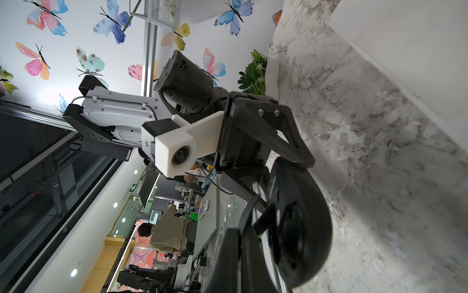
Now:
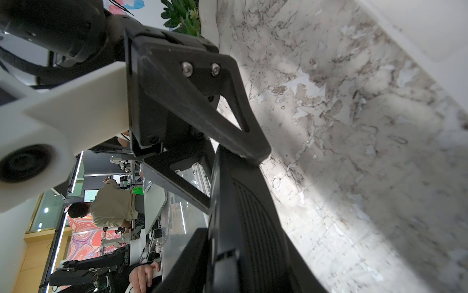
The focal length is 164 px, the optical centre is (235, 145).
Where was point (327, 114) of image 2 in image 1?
[365, 158]
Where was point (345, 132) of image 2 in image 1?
[381, 174]
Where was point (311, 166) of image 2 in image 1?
[351, 203]
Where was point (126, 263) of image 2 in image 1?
[171, 285]
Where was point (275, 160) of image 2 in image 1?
hidden
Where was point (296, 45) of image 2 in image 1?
[340, 103]
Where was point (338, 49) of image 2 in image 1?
[373, 107]
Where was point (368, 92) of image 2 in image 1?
[399, 142]
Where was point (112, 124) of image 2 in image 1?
[205, 149]
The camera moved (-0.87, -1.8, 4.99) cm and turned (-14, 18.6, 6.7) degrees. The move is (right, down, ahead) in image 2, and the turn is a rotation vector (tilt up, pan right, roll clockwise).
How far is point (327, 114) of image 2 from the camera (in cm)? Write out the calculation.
In image 1: (365, 158)
Lens distortion: small
Corrected for the turn = (365, 158) rotated by (14, -18.6, -6.7) degrees = (294, 108)
Shift in x = 294 - 327 = -33 px
Pixels from centre = 294 - 235 = 59 px
Depth = (focal length * move right - pixels from centre * move ahead) / shift = (164 * (-0.87) - 59 * 4.99) / (-33) = (-142.68 - 294.41) / (-33) = -437.09 / (-33) = 13.2 cm
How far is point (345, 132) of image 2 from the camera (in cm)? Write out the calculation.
In image 1: (381, 174)
Lens distortion: small
Corrected for the turn = (381, 174) rotated by (14, -18.6, -6.7) degrees = (305, 121)
Shift in x = 305 - 345 = -40 px
Pixels from centre = 305 - 235 = 70 px
Depth = (focal length * move right - pixels from centre * move ahead) / shift = (164 * (-0.87) - 70 * 4.99) / (-40) = (-142.68 - 349.3) / (-40) = -491.98 / (-40) = 12.3 cm
